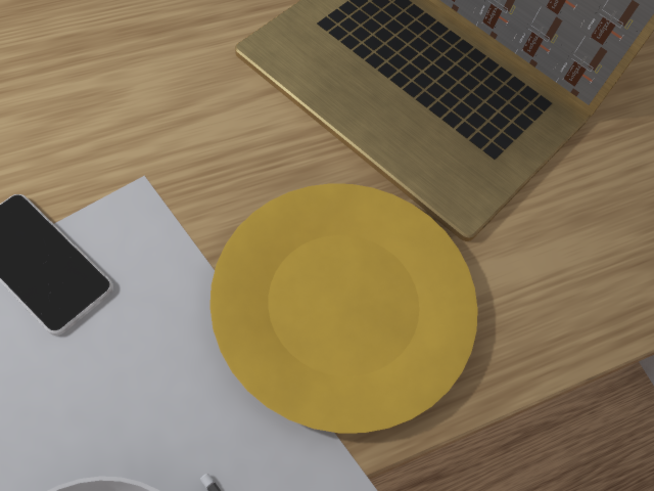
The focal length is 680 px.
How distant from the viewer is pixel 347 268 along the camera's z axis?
0.661 metres

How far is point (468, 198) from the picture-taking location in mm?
701

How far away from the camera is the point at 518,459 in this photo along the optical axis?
1267 millimetres

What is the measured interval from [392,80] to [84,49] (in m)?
0.348

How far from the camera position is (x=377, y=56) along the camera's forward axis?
0.778 metres

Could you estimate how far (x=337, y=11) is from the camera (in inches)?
31.70

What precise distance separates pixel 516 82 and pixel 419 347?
345 mm

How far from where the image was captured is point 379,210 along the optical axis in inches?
26.93

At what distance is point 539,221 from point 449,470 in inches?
27.25

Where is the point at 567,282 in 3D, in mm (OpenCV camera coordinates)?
(240, 37, 680)

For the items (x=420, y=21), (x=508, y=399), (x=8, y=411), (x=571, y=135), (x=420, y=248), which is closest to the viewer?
(x=8, y=411)

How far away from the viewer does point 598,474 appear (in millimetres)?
1267

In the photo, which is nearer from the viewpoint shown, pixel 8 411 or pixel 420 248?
pixel 8 411

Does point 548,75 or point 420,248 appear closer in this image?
point 420,248

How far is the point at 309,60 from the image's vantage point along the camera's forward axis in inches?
30.23

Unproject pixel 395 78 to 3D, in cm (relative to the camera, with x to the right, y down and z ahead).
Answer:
(7.8, -18.8, 76.6)

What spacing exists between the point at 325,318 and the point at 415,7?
1.358ft
